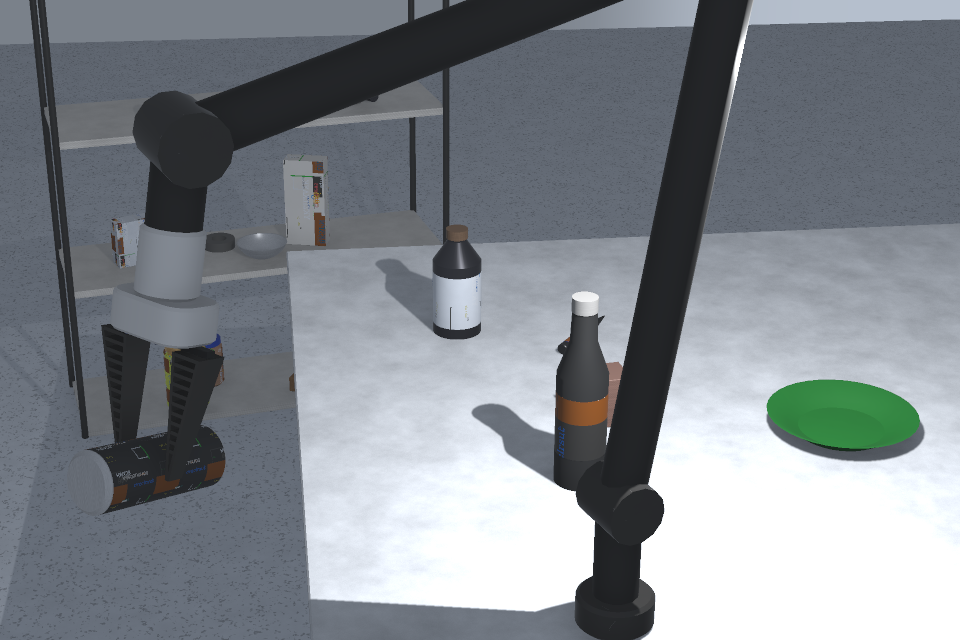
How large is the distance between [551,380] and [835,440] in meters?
0.378

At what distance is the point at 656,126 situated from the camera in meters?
5.362

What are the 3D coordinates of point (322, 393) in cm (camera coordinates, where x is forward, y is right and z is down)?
(216.1, -20.2, 9.4)

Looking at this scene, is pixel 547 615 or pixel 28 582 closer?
pixel 547 615

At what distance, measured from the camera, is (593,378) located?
1880 mm

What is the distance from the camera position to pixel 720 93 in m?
1.485

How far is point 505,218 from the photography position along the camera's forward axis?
459.6 cm

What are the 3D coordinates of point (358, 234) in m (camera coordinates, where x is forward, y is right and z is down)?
(3.593, -0.259, -0.183)

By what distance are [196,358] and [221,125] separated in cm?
18.4

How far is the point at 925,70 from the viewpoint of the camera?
5.982 metres

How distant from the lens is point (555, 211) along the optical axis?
183.01 inches

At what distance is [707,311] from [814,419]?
35.3cm

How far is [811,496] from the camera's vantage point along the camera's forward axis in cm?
192.8

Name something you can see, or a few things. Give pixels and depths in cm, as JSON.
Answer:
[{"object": "can", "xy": [140, 472], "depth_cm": 134.3}, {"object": "bottle", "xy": [580, 396], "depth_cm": 188.5}]

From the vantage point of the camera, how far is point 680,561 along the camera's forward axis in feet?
5.907

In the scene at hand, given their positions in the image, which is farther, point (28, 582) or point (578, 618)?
point (28, 582)

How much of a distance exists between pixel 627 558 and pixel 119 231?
1.985m

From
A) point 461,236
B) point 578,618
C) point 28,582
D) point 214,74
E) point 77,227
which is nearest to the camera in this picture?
point 578,618
